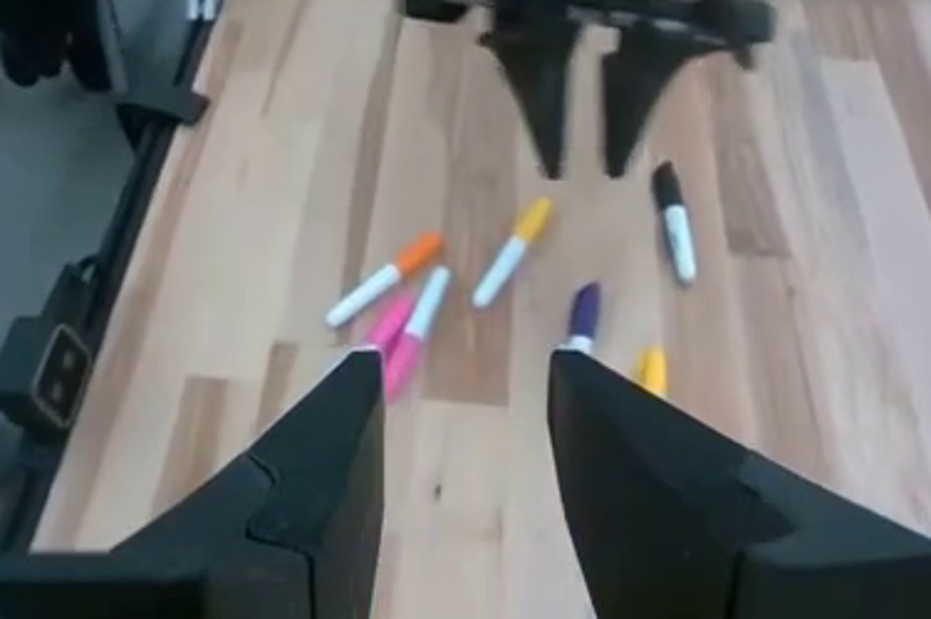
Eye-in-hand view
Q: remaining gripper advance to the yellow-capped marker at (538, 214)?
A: Roughly 37.7 cm ahead of the tips.
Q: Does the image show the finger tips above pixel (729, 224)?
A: No.
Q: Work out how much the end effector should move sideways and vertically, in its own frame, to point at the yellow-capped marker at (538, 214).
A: You'd move 8.1 cm right and 10.4 cm down.
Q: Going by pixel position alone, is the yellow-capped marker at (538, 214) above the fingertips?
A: Yes.
